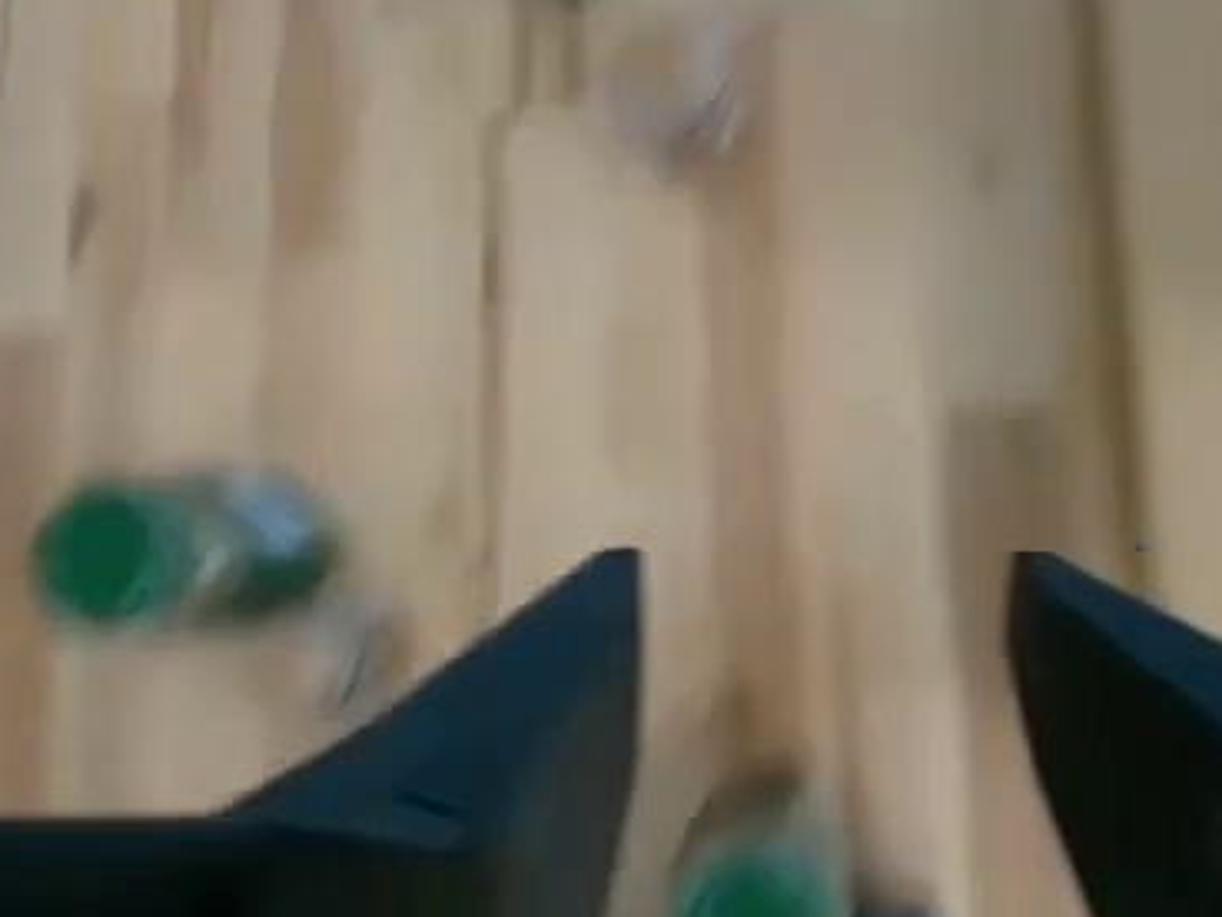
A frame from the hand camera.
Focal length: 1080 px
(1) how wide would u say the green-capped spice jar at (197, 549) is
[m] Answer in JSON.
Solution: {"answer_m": 0.047}
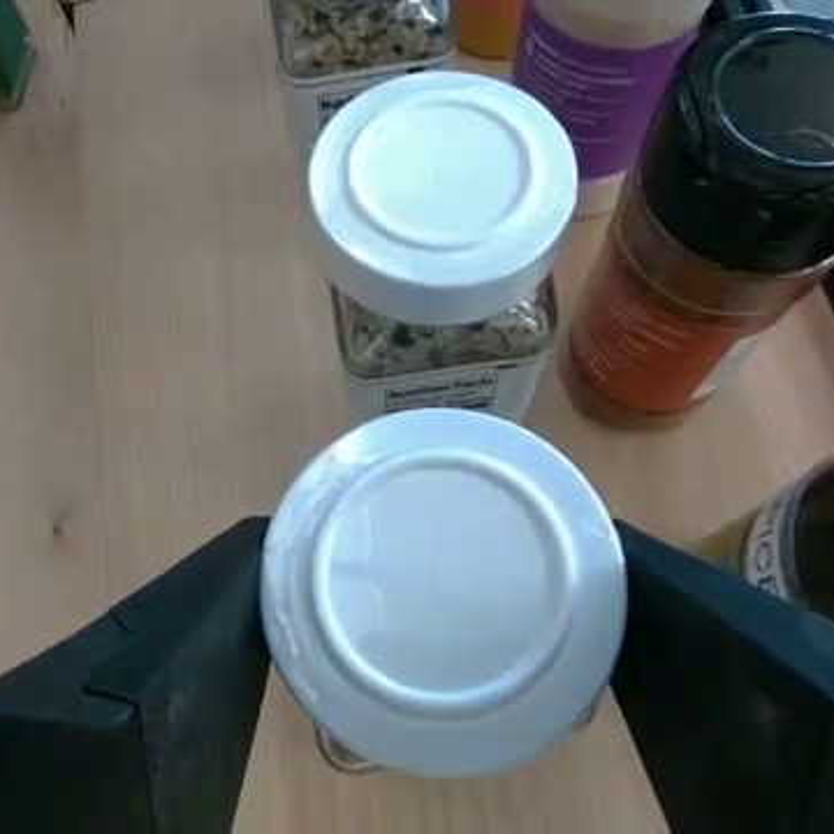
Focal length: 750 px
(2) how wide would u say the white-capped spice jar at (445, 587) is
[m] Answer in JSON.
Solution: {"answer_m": 0.043}
